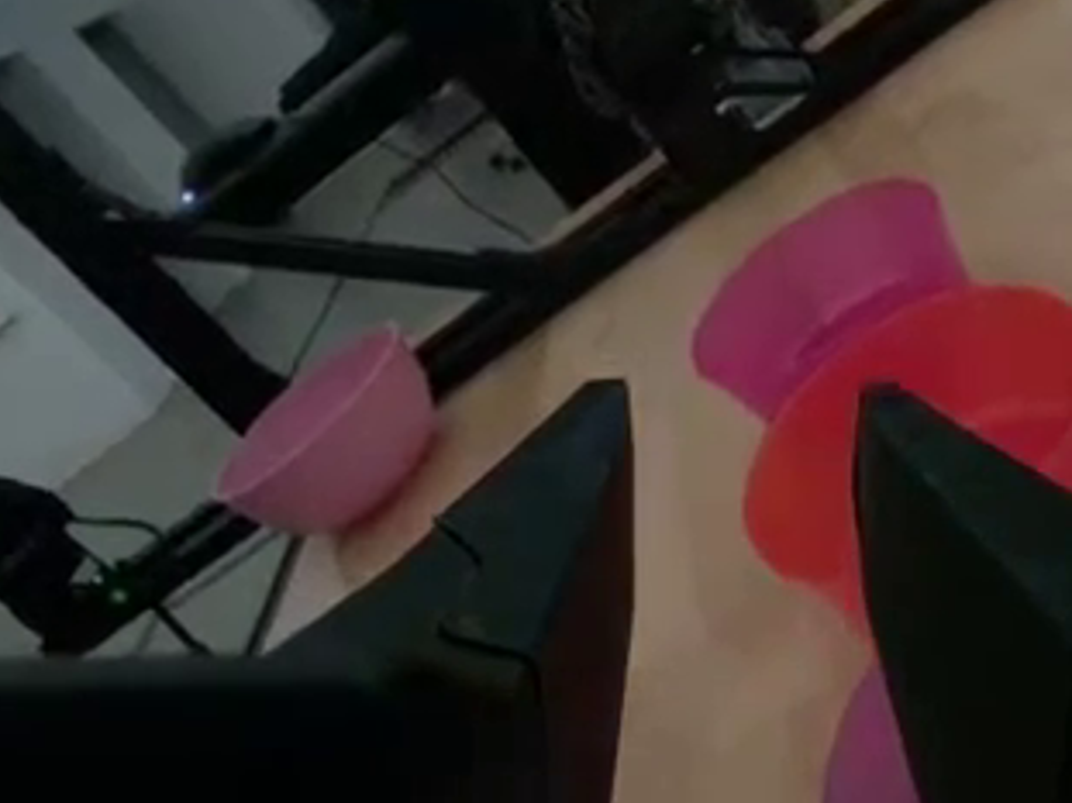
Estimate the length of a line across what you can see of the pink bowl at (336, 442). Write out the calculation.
True size ≈ 13.4 cm
Opposite edges: (252, 520), (422, 368)
Size in the image = √((422 - 252)² + (520 - 368)²) = 228 px
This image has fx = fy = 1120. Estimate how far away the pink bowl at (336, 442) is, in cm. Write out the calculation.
Distance = focal length · true size / size in the image = 1120 · 13.4 / 228 = 65.8 cm
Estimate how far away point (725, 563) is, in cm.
41.9
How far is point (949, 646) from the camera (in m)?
0.078
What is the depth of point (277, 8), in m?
4.955
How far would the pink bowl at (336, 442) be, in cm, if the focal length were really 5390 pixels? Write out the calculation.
Distance = focal length · true size / size in the image = 5390 · 13.4 / 228 = 316.8 cm
